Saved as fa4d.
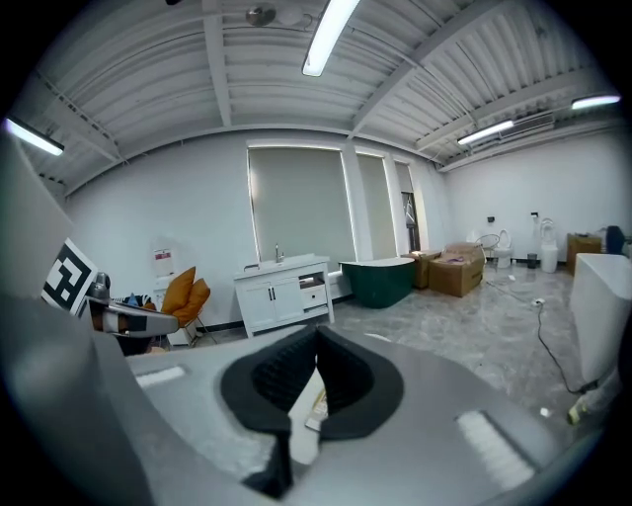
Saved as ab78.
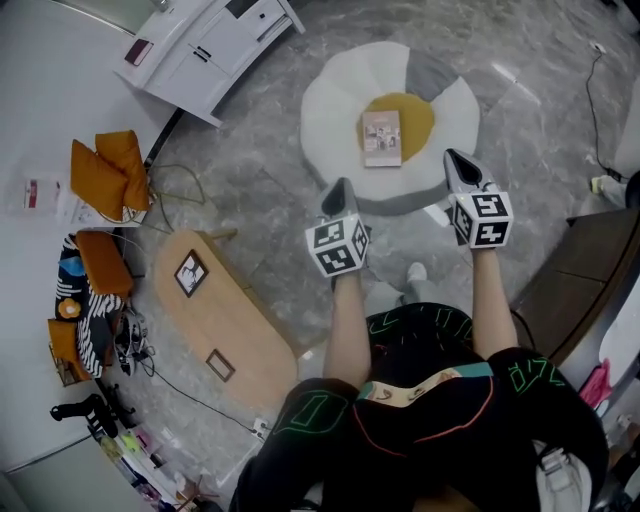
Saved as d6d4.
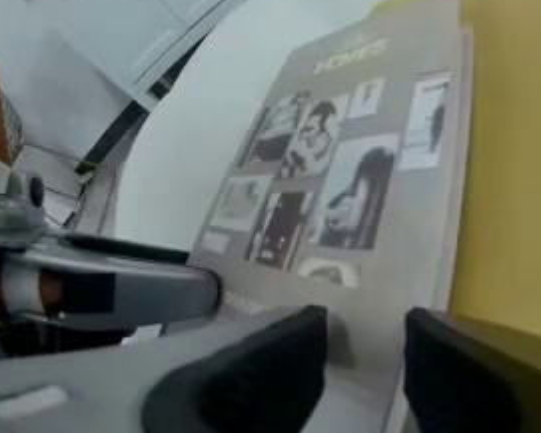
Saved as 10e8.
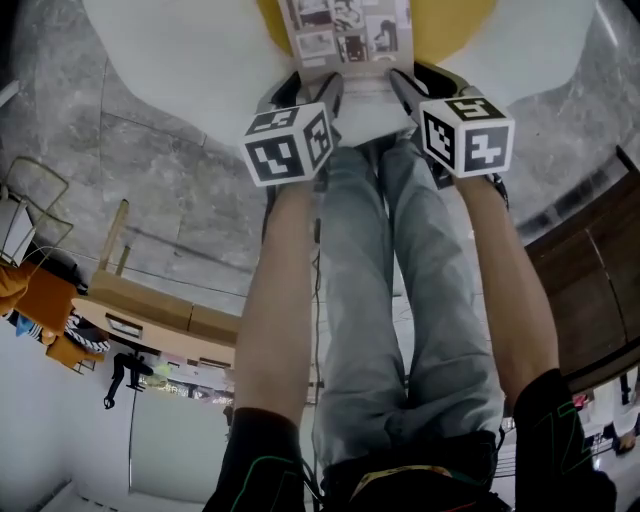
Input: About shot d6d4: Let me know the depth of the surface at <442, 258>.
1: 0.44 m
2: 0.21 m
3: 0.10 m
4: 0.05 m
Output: 3: 0.10 m
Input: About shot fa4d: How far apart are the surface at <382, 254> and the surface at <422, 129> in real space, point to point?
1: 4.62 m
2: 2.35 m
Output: 2: 2.35 m
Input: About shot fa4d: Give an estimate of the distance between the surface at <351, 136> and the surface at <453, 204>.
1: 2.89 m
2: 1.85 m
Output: 1: 2.89 m
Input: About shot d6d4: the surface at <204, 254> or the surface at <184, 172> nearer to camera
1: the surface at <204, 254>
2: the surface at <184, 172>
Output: 1: the surface at <204, 254>
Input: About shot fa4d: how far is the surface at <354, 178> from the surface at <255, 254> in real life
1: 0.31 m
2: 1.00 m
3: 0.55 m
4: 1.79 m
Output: 4: 1.79 m
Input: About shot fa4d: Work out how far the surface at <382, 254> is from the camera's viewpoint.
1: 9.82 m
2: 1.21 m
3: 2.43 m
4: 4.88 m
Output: 3: 2.43 m
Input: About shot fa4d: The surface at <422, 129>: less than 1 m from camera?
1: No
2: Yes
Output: 1: No
